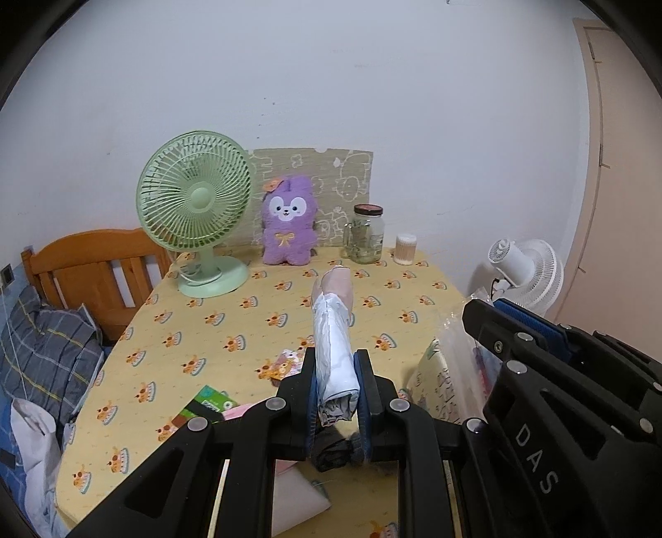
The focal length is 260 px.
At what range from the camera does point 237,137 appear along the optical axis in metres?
0.54

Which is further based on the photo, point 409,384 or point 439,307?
point 439,307

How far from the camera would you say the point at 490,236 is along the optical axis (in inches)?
30.75

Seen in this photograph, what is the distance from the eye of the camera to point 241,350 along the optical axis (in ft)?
1.19

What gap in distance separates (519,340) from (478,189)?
0.81m

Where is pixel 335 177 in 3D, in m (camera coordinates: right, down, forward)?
(0.004, -0.298, 0.633)

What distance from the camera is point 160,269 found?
645mm

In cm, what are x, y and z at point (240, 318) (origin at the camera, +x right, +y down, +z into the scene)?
(-16.6, 5.2, 43.0)

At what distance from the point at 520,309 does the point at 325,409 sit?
0.11 m

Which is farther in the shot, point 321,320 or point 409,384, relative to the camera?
point 409,384

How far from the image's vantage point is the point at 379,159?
620mm

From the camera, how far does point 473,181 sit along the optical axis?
2.211 ft

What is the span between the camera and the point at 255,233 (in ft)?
2.23

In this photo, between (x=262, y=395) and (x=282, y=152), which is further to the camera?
(x=282, y=152)

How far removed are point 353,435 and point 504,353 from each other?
0.19m

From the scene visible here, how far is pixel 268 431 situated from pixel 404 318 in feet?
1.36

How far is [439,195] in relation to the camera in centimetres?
68.8
